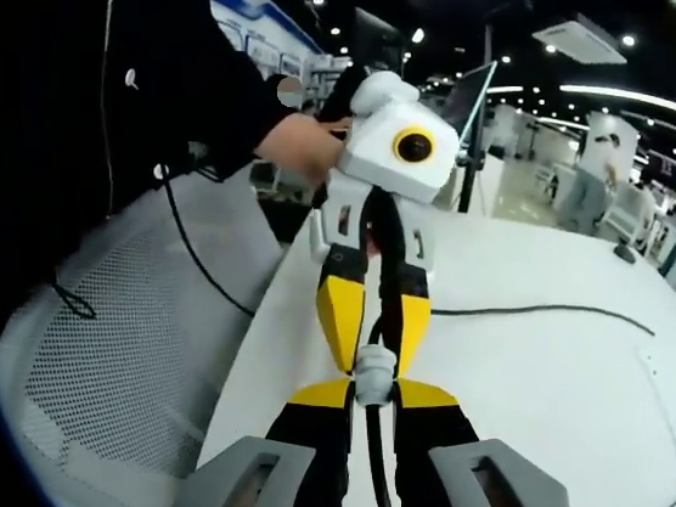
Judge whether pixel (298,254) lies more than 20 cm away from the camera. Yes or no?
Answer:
yes
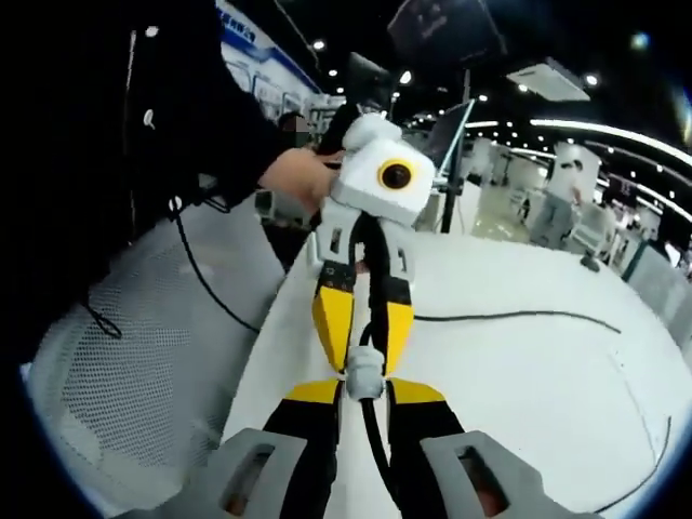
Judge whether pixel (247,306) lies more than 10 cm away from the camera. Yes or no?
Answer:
yes
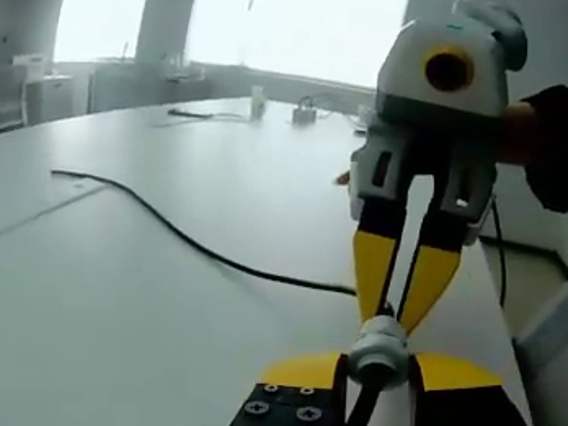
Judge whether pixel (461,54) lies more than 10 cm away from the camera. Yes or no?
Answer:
yes
